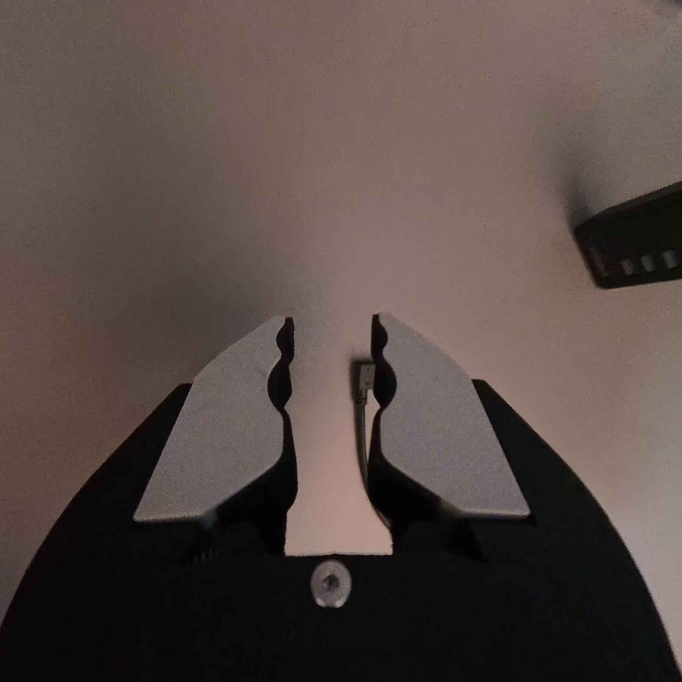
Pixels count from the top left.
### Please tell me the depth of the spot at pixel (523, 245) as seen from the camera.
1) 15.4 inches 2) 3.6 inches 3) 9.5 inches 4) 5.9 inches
3) 9.5 inches

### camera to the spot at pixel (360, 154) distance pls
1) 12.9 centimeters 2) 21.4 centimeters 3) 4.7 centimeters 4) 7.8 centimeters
2) 21.4 centimeters

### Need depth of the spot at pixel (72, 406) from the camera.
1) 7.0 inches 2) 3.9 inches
1) 7.0 inches

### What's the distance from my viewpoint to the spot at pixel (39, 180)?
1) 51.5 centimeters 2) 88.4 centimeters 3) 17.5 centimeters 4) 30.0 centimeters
3) 17.5 centimeters

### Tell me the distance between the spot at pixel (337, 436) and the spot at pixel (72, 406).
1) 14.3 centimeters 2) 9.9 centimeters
1) 14.3 centimeters

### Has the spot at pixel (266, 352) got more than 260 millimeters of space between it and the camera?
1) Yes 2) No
2) No

